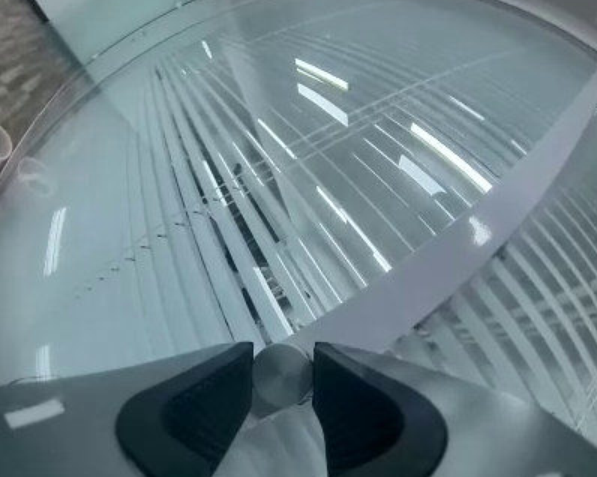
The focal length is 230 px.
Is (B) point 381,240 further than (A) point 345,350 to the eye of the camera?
Yes

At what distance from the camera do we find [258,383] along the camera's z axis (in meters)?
0.108

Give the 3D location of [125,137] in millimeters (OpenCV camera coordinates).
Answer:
(-305, -182, 322)

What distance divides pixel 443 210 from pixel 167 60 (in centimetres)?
75.3

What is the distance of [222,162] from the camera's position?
0.231m

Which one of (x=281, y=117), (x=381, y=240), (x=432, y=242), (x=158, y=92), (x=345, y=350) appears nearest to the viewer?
(x=345, y=350)

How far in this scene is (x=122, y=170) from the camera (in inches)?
10.82

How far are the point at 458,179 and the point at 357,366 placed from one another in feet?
0.562

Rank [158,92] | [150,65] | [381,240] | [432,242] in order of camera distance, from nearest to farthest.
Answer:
[432,242] → [381,240] → [158,92] → [150,65]

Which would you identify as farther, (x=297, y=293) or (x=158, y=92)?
(x=158, y=92)

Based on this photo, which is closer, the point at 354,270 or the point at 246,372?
the point at 246,372

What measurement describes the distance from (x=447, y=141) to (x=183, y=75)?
504 millimetres

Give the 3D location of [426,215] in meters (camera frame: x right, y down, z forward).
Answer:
(0.097, -0.018, 0.160)

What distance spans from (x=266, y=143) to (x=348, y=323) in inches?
7.76

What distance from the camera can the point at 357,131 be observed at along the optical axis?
214 millimetres

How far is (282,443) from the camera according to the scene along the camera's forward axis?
103 millimetres

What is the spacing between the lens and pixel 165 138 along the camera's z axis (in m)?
0.283

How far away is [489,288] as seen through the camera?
0.388 feet

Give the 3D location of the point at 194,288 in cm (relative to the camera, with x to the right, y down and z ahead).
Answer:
(-8.4, 4.1, 17.1)

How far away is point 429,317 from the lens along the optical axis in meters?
0.116

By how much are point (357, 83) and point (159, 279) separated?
1.047 ft

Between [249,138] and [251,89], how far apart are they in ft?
0.396

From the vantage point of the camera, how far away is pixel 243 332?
148 millimetres
